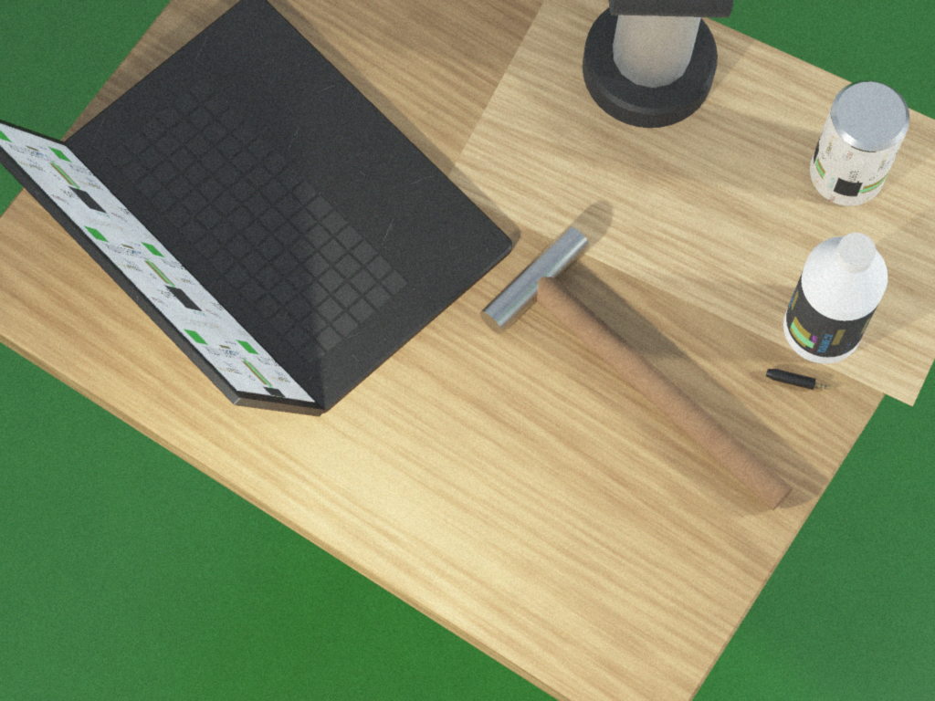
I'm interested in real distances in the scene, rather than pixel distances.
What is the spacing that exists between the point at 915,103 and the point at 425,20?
44.48 inches

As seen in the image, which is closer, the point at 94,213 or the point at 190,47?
the point at 94,213

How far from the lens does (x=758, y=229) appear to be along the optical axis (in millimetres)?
2288

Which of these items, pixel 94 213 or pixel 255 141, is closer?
pixel 94 213

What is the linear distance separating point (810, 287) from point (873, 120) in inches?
6.36

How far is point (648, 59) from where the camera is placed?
2248mm

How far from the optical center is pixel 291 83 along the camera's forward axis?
2309mm

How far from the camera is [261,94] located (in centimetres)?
230.4

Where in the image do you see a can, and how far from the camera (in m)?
(859, 142), 2.187 m

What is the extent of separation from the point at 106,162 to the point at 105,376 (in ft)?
0.63

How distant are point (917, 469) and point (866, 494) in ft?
0.23

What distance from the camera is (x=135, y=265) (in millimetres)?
2099

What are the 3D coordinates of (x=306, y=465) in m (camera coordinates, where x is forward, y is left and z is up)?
(2.197, 0.135, -0.096)

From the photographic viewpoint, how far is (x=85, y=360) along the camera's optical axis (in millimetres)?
2223

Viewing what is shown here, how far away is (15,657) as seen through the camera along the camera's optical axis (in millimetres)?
3014

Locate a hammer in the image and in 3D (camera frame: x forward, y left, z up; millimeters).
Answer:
[626,360], at (2214, -134, -9)

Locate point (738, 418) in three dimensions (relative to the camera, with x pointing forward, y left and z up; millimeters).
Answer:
(2226, -229, -58)

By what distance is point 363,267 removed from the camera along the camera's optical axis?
2250mm
